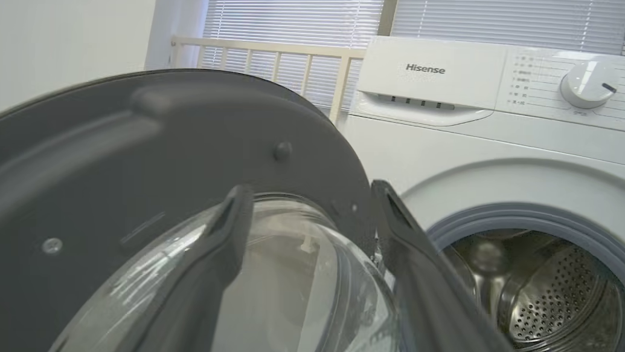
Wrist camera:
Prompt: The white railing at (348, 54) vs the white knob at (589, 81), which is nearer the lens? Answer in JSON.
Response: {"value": "white knob"}

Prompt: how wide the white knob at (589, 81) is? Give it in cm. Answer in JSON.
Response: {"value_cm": 6.2}

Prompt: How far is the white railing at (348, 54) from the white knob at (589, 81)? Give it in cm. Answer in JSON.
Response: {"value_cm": 82.0}

